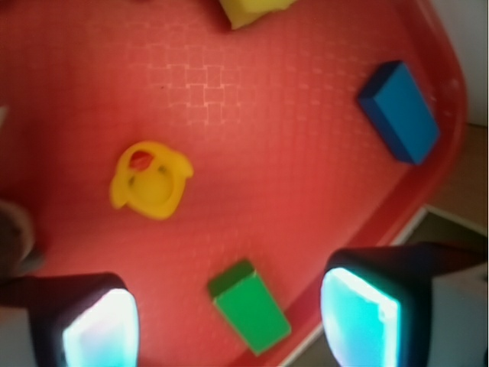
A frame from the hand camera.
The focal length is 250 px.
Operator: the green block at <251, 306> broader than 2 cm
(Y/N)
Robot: Y
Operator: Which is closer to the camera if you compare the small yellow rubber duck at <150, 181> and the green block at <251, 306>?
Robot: small yellow rubber duck
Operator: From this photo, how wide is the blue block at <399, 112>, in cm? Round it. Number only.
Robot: 3
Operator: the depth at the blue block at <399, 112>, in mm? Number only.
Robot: 139
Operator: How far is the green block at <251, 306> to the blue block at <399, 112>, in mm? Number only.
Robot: 141
